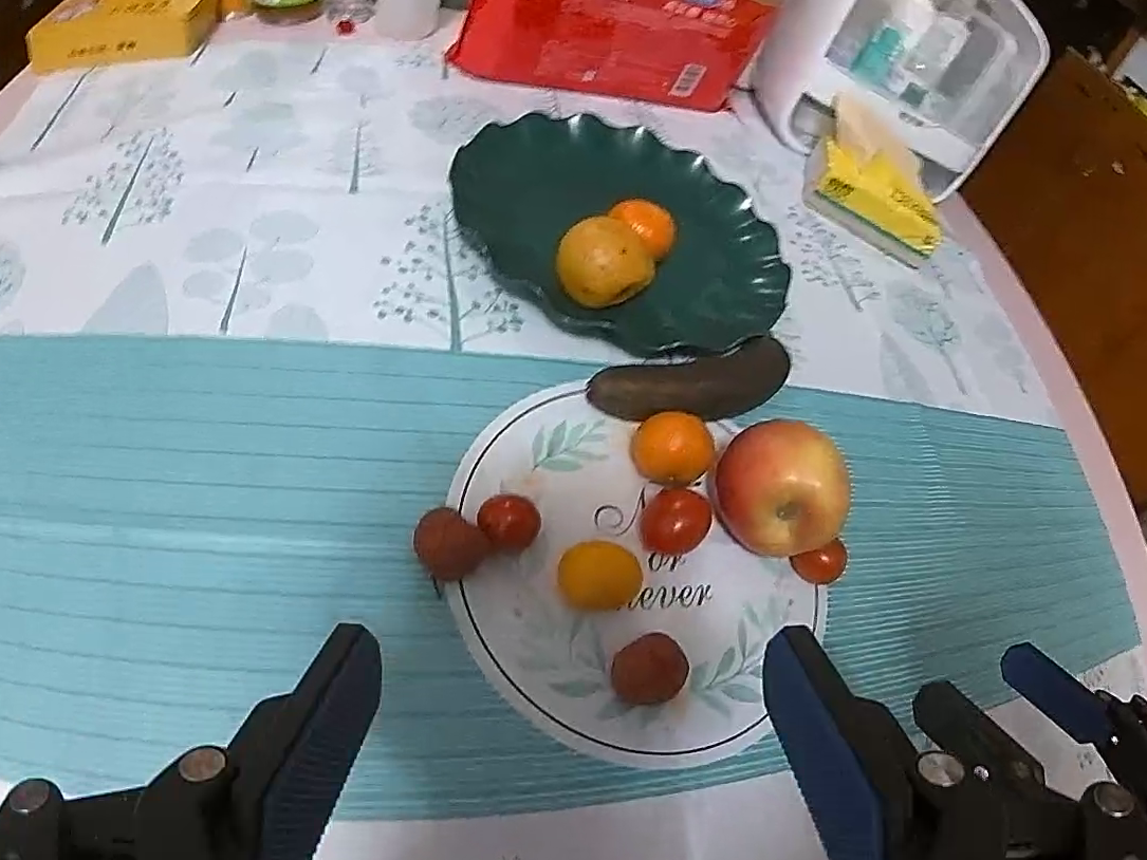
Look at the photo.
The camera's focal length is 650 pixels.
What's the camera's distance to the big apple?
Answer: 28.6cm.
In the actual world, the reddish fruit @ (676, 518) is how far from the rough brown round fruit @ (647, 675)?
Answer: 7.5cm.
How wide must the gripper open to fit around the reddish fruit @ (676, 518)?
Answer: 3.5cm.
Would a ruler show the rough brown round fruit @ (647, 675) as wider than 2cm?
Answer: Yes.
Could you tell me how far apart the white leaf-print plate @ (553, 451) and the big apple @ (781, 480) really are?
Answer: 11.3cm.
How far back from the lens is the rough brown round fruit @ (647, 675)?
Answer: 25.9cm.
